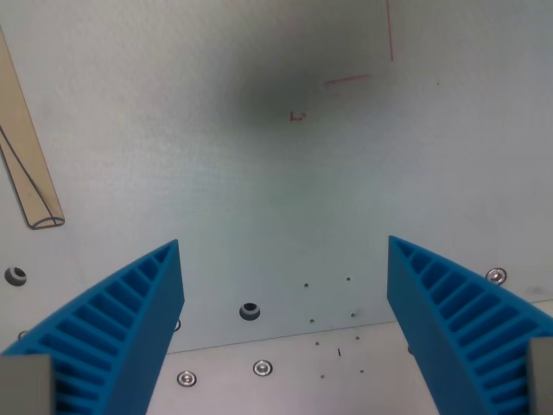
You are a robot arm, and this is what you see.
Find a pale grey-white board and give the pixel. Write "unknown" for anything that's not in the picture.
x=258, y=172
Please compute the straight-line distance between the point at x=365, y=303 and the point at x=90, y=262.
approx. 23.7 centimetres
